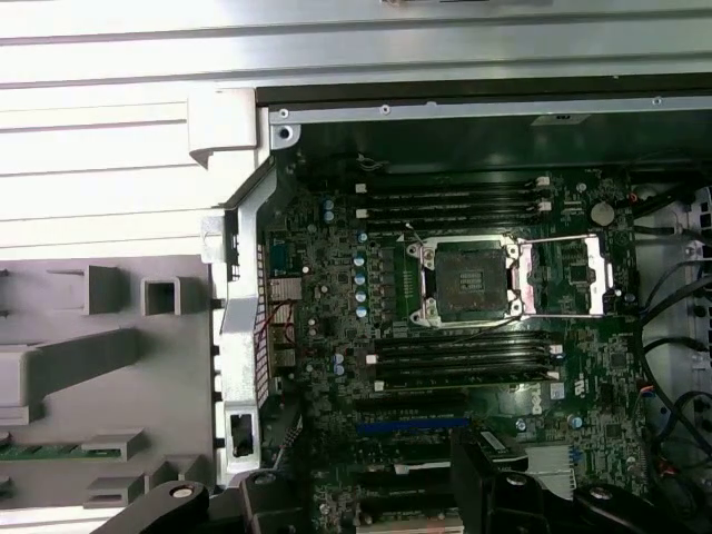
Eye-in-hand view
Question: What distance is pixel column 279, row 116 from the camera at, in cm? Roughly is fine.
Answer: 21 centimetres

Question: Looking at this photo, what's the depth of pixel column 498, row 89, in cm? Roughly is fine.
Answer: 22 centimetres

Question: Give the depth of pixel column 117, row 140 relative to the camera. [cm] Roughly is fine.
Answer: 38 centimetres

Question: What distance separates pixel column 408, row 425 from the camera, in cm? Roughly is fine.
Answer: 36 centimetres

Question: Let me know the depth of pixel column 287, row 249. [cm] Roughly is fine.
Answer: 36 centimetres

